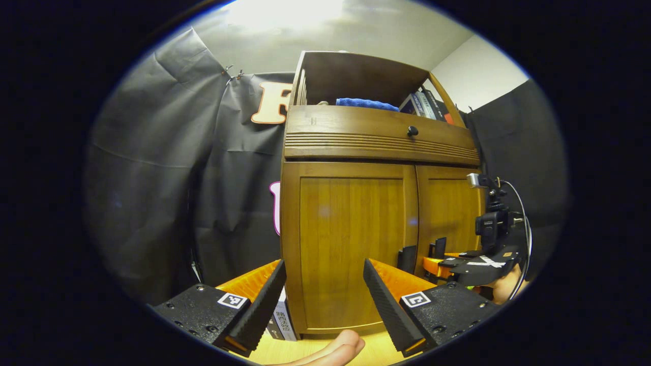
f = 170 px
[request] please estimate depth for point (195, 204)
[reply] 42.1 centimetres
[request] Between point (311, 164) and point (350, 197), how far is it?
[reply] 9.3 centimetres
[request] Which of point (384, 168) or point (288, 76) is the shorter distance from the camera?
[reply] Point (384, 168)
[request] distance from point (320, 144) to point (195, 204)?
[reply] 47.7 centimetres
